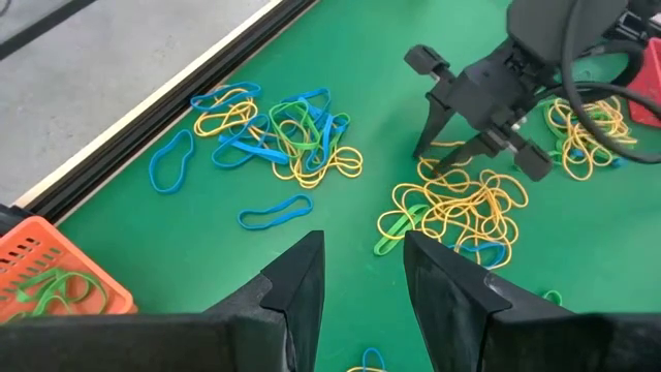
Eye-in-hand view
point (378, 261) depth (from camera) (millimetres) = 344
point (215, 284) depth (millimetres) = 316
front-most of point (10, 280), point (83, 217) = point (10, 280)
